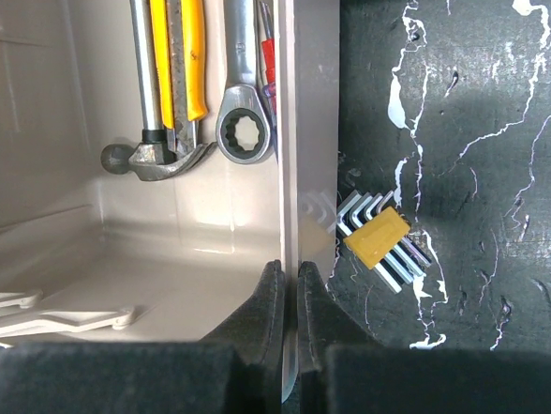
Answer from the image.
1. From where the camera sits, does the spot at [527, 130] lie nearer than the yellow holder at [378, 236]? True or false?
true
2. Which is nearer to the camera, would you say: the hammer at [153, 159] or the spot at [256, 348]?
the spot at [256, 348]
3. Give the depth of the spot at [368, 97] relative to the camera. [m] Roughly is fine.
0.22 m
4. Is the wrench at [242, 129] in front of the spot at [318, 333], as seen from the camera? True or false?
false
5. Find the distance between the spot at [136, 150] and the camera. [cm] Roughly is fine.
25 cm
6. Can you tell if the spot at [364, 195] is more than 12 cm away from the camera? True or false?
true
